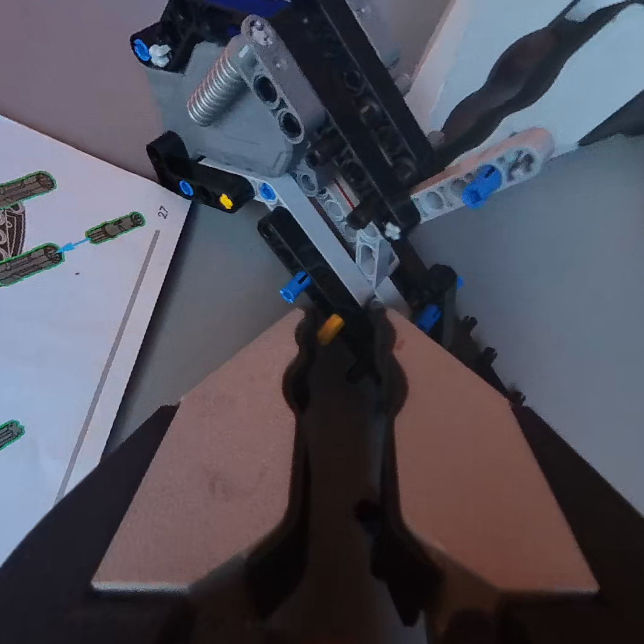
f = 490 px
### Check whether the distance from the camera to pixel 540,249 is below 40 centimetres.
Yes.

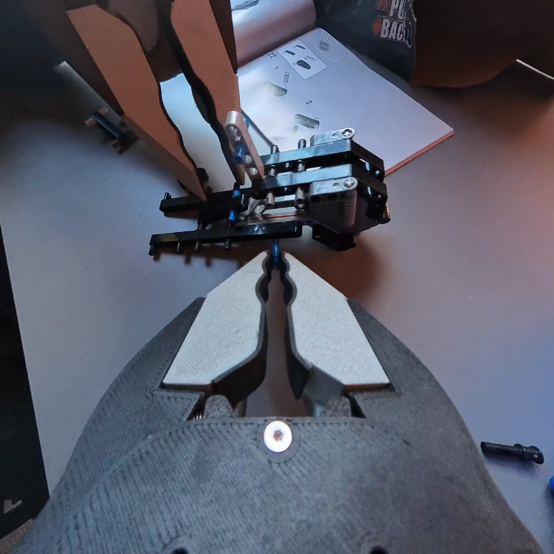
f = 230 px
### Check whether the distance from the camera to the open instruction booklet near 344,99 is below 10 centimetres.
No.

